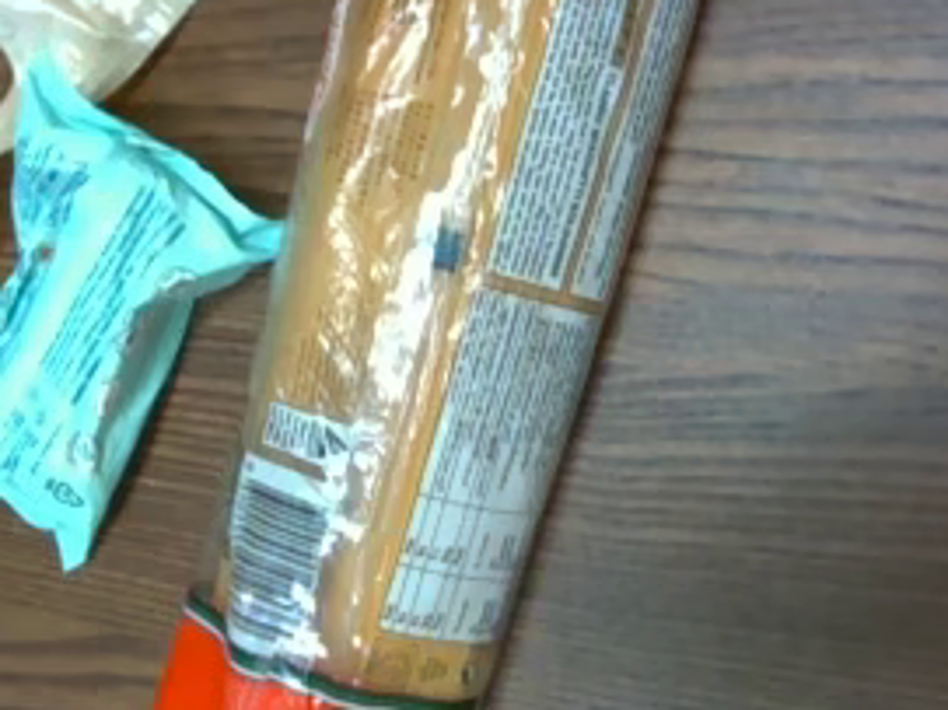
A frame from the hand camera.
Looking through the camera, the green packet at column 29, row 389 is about 31.3 centimetres away.
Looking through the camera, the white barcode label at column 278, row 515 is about 26.1 centimetres away.
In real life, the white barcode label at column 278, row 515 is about 4.4 centimetres long.
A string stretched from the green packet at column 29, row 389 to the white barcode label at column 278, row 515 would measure 9.2 centimetres.
